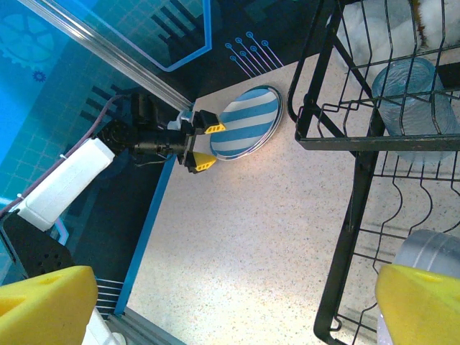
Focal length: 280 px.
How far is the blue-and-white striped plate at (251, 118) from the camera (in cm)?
68.7
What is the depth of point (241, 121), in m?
0.706
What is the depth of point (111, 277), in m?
0.847
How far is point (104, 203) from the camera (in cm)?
84.2
